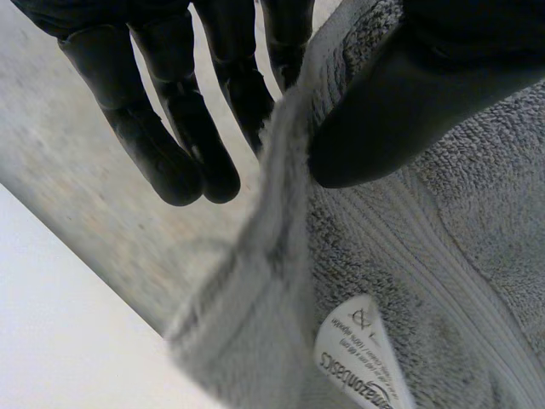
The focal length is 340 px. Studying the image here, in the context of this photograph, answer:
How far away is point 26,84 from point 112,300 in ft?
1.394

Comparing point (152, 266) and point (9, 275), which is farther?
point (152, 266)

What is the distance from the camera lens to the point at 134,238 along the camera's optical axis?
0.638m

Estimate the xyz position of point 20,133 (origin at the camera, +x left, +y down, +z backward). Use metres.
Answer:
(0.464, -0.136, -0.607)

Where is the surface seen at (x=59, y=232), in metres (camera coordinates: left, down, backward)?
(0.402, 0.047, -0.622)

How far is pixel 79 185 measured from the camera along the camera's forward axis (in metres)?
0.624

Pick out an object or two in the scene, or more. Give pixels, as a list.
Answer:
- white label [361,361]

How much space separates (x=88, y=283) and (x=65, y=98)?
0.345m

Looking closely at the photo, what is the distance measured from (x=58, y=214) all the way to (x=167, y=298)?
0.258 meters

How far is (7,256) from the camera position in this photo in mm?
542

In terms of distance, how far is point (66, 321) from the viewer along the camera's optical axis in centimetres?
54.8

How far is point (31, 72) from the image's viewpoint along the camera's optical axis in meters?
0.602

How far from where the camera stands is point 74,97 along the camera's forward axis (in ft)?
2.016

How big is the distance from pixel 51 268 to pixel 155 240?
0.178 metres

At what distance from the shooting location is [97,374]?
0.525 meters

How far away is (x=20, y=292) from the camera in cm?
52.8
